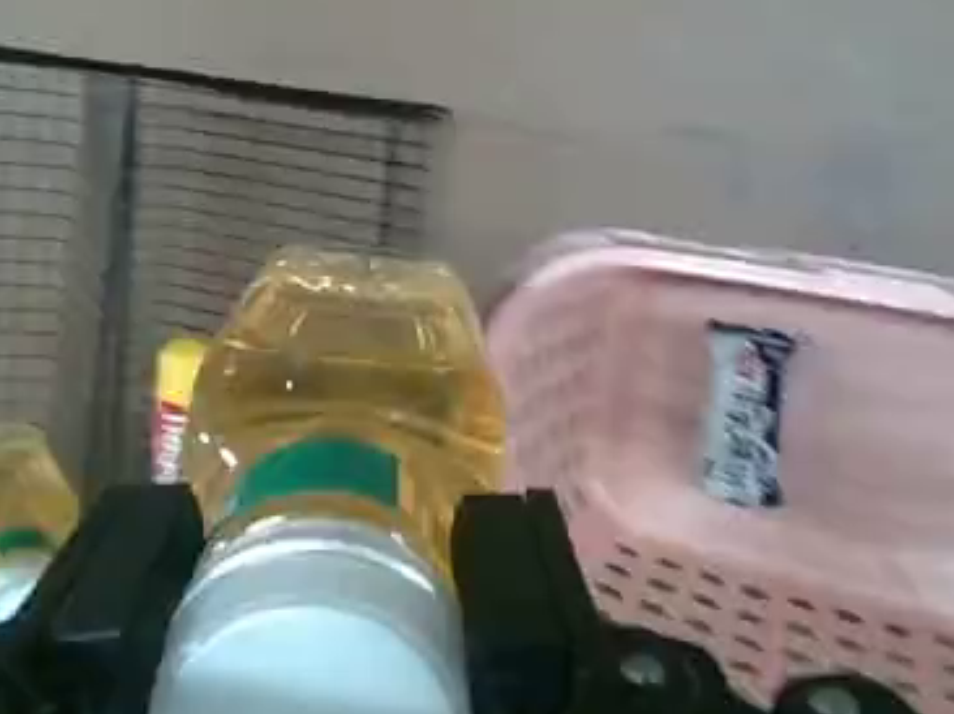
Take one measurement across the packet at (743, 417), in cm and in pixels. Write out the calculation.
Real span ≈ 8.8 cm
Edges: (735, 503), (753, 329)
Apparent span = √((753 − 735)² + (503 − 329)²) = 175 px
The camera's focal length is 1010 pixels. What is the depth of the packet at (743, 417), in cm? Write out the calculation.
Distance = focal length × real span ÷ apparent span = 1010 × 8.8 ÷ 175 = 50.8 cm
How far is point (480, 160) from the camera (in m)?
0.580
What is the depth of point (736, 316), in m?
0.524
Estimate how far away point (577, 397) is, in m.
0.517
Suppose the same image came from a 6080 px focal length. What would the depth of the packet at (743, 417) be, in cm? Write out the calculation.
Distance = focal length × real span ÷ apparent span = 6080 × 8.8 ÷ 175 = 305.7 cm
